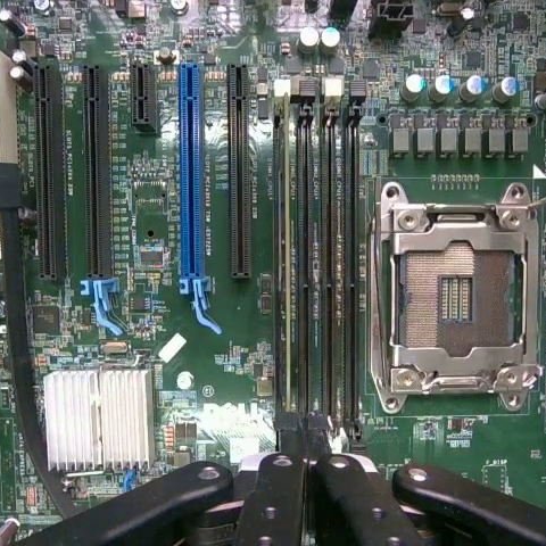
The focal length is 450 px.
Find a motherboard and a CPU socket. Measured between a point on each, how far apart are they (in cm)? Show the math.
Motherboard: pixel (245, 279), depth ≈ 19.9 cm
CPU socket: pixel (455, 315), depth ≈ 20.0 cm
Difference across the image ≈ 9.5 cm
Depth difference = 20.0 - 19.9 = 0.1 cm
Distance = √(difference across the image² + depth difference²) = √(9.5² + 0.1²) = 9.5 cm
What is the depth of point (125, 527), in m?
0.08
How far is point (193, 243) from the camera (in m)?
0.19
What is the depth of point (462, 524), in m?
0.09
